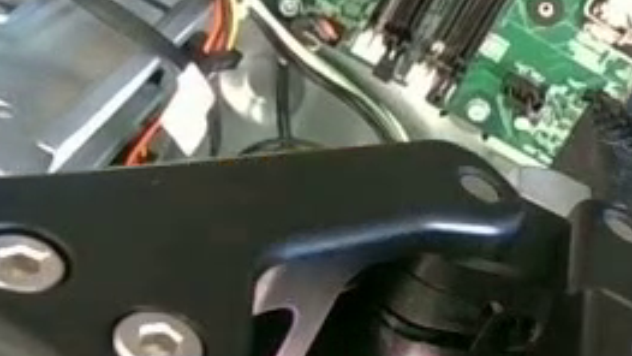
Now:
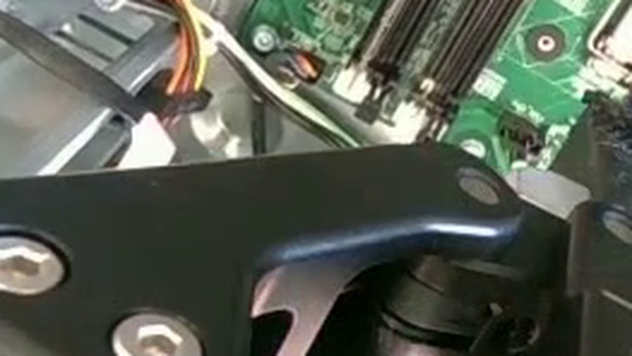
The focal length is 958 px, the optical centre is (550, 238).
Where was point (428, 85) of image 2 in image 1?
[439, 47]
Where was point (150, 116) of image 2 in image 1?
[193, 67]
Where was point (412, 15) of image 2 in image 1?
out of view
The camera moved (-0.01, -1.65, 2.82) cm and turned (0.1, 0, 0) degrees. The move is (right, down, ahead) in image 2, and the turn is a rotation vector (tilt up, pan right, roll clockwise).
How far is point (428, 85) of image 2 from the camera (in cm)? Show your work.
Match in image 1: (439, 47)
Lens distortion: small
With the camera's turn undone = (439, 47) rotated by (-0.1, 0, 0) degrees = (439, 49)
Shift in y = 49 - 85 = -36 px
Pixels from centre = 49 - 238 = -189 px
Depth = (focal length · move down - pixels from centre · move ahead) / shift = (958 · (-1.65) - (-189) · 2.82) / (-36) = (-1580.7 - (-532.98)) / (-36) = -1047.72 / (-36) = 29.1 cm
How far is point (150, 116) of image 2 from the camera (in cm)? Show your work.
Match in image 1: (193, 67)
Lens distortion: small
With the camera's turn undone = (193, 67) rotated by (-0.1, 0, 0) degrees = (193, 69)
Shift in y = 69 - 116 = -47 px
Pixels from centre = 69 - 238 = -169 px
Depth = (focal length · move down - pixels from centre · move ahead) / shift = (958 · (-1.65) - (-169) · 2.82) / (-47) = (-1580.7 - (-476.58)) / (-47) = -1104.12 / (-47) = 23.5 cm
